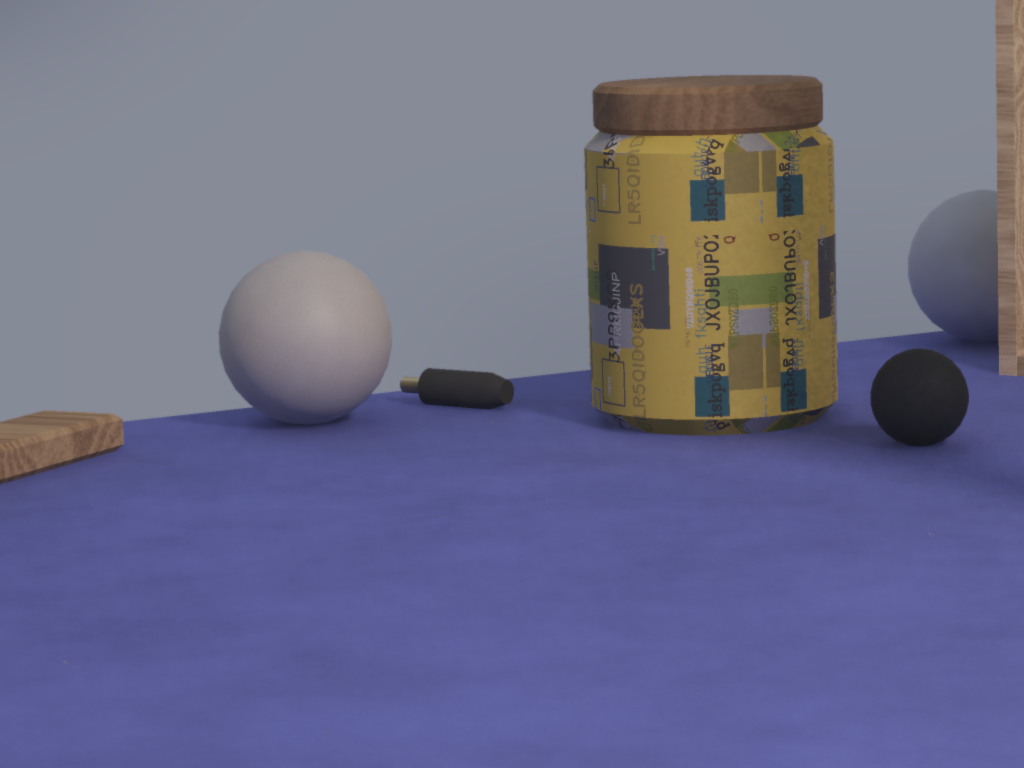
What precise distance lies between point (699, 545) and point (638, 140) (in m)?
0.20

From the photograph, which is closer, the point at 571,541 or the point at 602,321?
the point at 571,541

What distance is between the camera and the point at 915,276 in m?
1.17

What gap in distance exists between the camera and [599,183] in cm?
99.4

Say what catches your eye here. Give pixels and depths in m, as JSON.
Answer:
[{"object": "plug", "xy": [460, 388], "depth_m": 1.056}]

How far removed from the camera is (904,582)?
30.12 inches

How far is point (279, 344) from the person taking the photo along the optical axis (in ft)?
3.31

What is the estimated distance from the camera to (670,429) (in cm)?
99.1

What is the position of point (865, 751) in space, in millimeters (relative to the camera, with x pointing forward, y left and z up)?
(613, -69, -71)

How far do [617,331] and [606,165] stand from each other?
0.171ft

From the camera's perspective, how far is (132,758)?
24.61 inches

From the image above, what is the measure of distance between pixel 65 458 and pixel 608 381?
0.17 m

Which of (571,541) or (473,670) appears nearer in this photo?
(473,670)

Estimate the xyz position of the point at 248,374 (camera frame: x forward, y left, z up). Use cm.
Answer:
(101.6, 8.5, 0.3)

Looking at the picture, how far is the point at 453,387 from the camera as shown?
1.06 m

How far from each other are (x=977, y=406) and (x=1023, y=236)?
0.290 ft

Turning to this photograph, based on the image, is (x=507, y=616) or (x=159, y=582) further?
(x=159, y=582)

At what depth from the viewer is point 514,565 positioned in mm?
800
